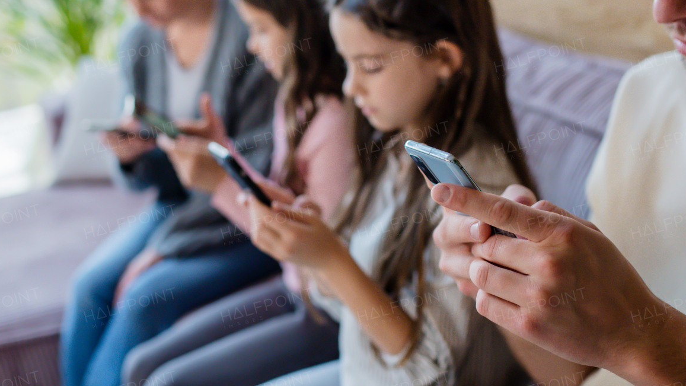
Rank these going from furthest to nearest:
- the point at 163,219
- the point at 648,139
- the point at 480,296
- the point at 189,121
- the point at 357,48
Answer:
the point at 163,219 → the point at 189,121 → the point at 357,48 → the point at 648,139 → the point at 480,296

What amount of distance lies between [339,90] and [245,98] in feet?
1.10

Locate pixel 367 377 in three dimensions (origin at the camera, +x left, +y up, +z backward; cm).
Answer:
(-3, -25, -78)

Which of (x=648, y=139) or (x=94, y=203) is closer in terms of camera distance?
(x=648, y=139)

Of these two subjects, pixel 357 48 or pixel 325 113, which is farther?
pixel 325 113

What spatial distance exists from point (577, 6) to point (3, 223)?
1666 millimetres

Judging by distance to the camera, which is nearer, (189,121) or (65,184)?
(189,121)

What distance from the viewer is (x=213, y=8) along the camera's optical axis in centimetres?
139

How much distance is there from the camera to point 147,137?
4.15 feet

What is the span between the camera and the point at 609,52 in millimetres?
876

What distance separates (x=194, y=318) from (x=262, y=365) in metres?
0.23

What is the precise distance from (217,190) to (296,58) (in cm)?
29

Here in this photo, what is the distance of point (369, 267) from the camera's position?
31.6 inches

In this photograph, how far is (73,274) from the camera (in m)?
1.45

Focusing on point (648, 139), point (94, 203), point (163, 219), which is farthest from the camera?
point (94, 203)

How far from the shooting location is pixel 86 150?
189cm

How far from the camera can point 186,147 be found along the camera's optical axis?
3.47 feet

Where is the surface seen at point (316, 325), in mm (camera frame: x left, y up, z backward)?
(46, -237, -1015)

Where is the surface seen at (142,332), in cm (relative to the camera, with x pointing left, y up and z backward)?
(42, -29, -119)

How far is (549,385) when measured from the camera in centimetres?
65

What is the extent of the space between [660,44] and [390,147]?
393mm

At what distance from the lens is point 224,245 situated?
1292mm

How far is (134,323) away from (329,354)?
1.43 feet
